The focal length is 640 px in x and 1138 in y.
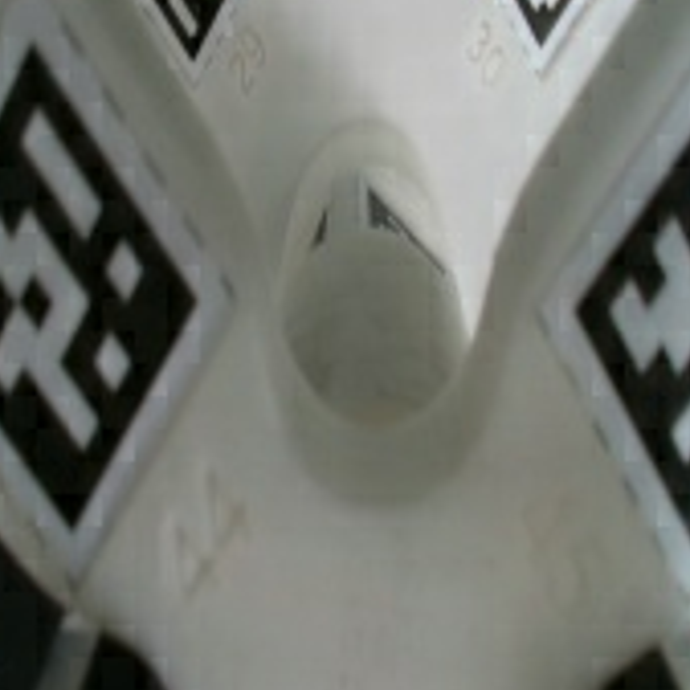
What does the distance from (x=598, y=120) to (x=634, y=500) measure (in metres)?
0.02

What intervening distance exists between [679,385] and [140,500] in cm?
5.3

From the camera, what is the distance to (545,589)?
67 mm

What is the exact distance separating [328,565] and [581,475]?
0.085 ft

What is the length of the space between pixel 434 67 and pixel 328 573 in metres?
0.11

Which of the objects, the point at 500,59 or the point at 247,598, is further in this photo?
the point at 500,59

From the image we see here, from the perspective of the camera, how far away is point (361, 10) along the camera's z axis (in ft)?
0.53

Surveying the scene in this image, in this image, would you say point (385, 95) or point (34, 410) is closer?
point (34, 410)

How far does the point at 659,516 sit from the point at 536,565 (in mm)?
12

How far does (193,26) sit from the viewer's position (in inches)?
6.44

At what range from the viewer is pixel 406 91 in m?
0.17

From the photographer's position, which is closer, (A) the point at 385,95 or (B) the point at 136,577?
(B) the point at 136,577

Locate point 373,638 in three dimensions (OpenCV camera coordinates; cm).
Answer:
(0.3, 1.7, 6.9)

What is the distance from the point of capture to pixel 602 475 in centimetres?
6.4

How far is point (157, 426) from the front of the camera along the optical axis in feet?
0.21

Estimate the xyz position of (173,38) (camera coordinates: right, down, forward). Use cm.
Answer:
(-4.4, -4.4, 16.4)

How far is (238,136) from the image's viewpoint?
170mm

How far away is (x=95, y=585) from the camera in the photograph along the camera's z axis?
67 mm

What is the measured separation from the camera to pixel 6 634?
209mm

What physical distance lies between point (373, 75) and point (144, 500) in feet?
0.38

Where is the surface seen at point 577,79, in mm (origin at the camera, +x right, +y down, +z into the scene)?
(59, -38, 165)
